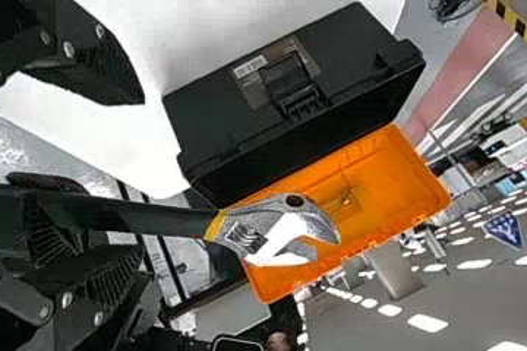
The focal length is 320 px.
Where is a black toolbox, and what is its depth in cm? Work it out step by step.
Pixel: (316, 89)
Endpoints: (178, 160), (411, 43)
Span in the image = √((411 − 178)² + (160 − 43)²) = 261 px
True span ≈ 34.0 cm
Distance from the camera = focal length × true span ÷ span in the image = 320 × 34.0 ÷ 261 = 41.7 cm
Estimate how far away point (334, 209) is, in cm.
57.3
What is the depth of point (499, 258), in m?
5.007
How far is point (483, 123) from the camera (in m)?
5.899
